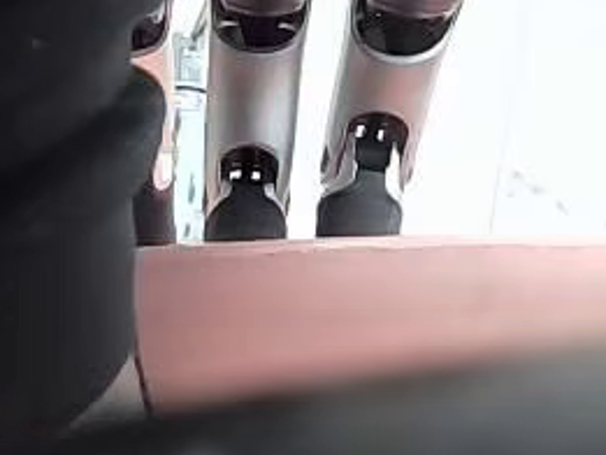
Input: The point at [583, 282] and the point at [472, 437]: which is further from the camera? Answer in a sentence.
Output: Between the point at [583, 282] and the point at [472, 437], the one lying at greater depth is the point at [583, 282].
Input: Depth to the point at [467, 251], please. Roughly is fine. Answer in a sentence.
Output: The distance from the camera to the point at [467, 251] is 12 centimeters.
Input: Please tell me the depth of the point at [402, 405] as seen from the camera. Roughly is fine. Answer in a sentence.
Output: In this image, the depth of the point at [402, 405] is roughly 7 centimeters.
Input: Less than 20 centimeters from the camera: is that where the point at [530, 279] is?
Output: Yep
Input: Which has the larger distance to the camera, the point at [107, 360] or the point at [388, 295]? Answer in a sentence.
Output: For the point at [107, 360] versus the point at [388, 295], the deeper object is the point at [388, 295].
